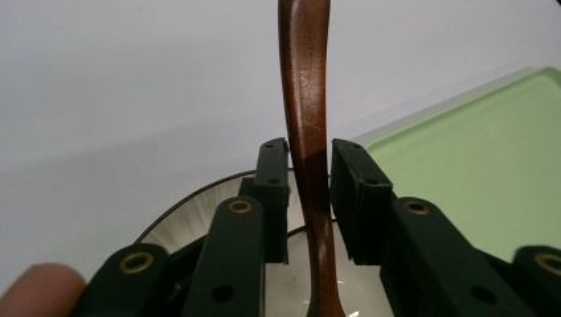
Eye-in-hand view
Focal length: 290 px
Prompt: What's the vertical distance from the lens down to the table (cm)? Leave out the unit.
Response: 17.0

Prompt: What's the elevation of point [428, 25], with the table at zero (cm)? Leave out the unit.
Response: 0.0

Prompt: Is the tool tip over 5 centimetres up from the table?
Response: yes

